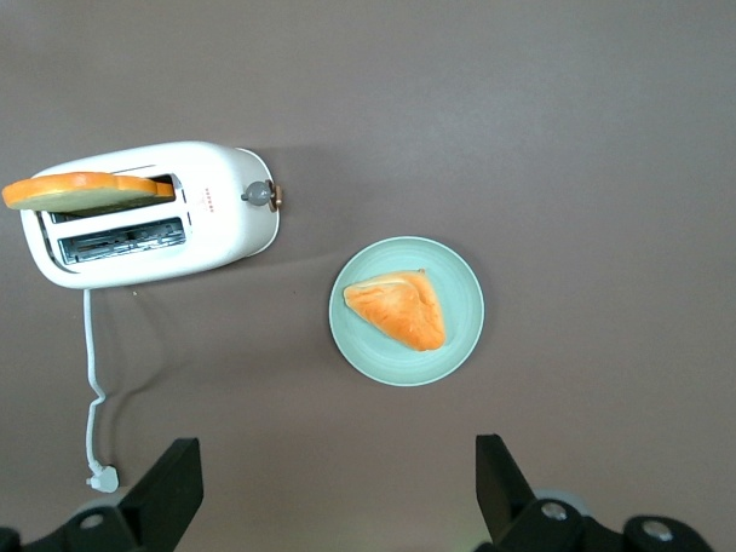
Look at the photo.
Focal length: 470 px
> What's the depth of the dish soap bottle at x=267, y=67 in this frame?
I'd need a view that shows the dish soap bottle, and this one doesn't.
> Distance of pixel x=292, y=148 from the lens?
23.5 inches.
